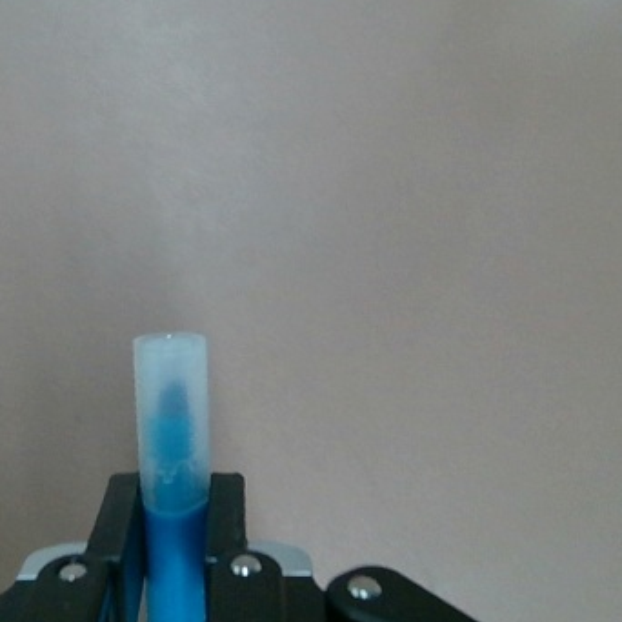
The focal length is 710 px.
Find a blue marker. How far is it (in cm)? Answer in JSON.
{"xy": [168, 361], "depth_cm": 14.6}
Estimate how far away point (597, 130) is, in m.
0.413
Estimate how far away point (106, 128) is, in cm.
42.3
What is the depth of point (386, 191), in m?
0.398
